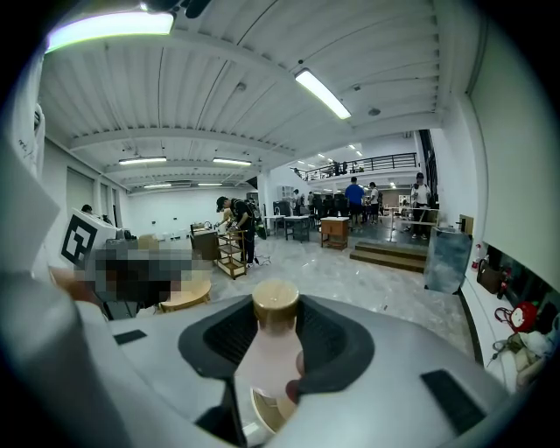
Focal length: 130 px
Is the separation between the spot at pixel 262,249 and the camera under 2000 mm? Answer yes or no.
No

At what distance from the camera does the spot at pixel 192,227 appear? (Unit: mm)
2301 mm

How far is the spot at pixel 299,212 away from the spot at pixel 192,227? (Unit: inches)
128.4 in

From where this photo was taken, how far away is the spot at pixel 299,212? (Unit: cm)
445.5 cm

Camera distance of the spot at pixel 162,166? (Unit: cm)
288.7 cm

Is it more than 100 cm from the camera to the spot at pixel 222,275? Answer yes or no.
Yes

